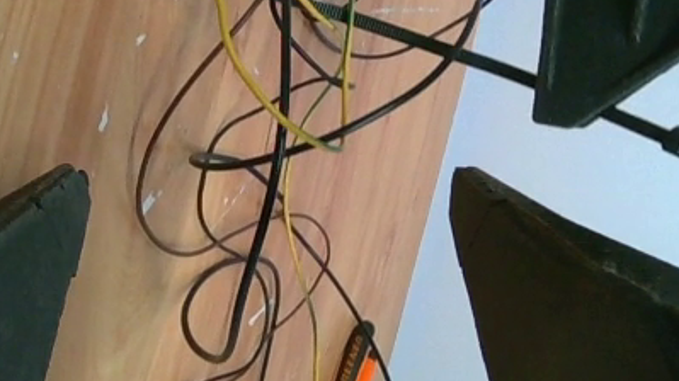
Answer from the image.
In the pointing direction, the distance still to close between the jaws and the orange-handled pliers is 90 mm.
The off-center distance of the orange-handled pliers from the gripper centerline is 72 mm to the right.
